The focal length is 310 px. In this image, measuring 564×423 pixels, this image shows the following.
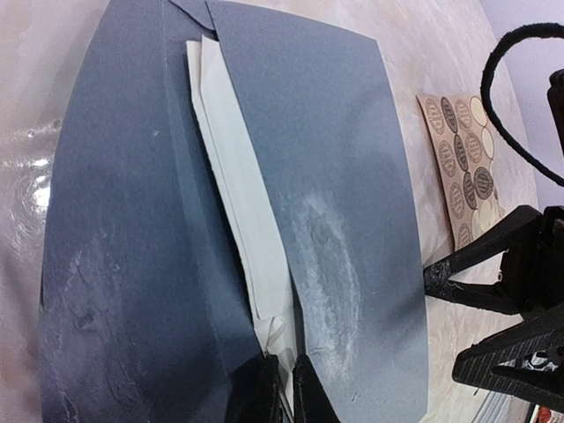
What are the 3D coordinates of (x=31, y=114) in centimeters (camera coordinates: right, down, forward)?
(-6.6, -2.6, 6.1)

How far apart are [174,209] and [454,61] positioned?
0.262 meters

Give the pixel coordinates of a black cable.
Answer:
(489,76)

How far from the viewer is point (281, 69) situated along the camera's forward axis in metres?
0.106

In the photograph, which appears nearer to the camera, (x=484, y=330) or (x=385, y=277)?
(x=385, y=277)

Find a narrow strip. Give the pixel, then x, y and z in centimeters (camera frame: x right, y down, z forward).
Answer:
(238, 203), at (-1.3, -0.3, 9.2)

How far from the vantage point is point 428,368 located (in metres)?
0.157

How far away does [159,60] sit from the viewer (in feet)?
0.267

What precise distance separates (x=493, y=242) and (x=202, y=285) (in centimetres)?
14.2

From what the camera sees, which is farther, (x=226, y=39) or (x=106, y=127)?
(x=226, y=39)

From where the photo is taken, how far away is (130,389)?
0.068m

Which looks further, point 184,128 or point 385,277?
point 385,277

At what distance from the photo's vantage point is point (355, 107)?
0.129 meters

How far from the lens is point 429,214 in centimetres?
16.2

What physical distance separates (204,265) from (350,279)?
0.191 feet

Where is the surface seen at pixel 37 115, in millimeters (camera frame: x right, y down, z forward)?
(-65, -25, 62)

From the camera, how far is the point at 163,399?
0.073 metres

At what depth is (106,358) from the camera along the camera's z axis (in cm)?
6.6

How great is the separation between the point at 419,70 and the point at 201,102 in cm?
15.4
